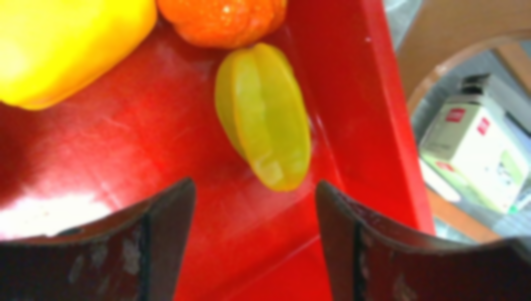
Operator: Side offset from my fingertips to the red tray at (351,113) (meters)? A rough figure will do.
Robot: right: 0.06m
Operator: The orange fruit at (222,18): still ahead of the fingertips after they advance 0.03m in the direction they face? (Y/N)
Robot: Y
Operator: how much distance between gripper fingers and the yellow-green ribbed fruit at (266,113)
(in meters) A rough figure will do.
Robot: 0.04m
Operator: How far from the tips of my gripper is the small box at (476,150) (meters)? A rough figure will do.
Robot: 0.19m
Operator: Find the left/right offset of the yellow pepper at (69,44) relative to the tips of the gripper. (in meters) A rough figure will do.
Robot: left: 0.07m
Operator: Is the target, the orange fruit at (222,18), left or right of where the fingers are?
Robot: left
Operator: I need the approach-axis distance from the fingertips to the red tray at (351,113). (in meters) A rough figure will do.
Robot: 0.06m
